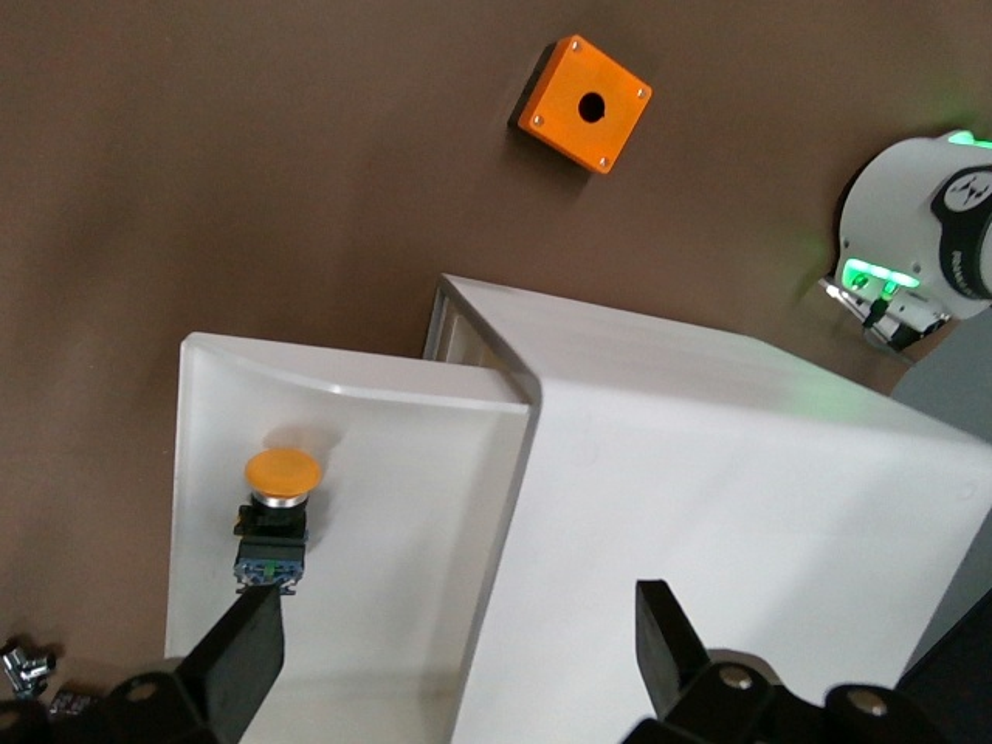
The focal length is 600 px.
the yellow button at <281, 473> sideways distance from gripper ... Left: 4.1 inches
the yellow button at <281, 473> forward separation from the fingertips along the gripper's axis ... 6.1 inches
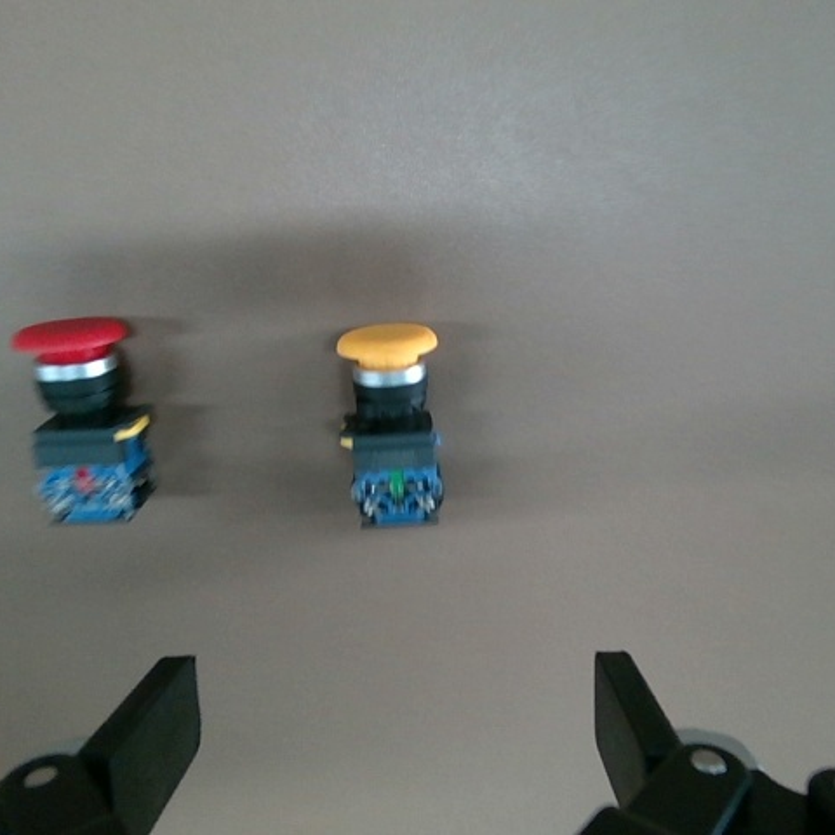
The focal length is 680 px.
the yellow button at <395, 347> sideways distance from gripper ... Left: 0.2 inches
the yellow button at <395, 347> forward separation from the fingertips along the gripper's axis ... 4.2 inches
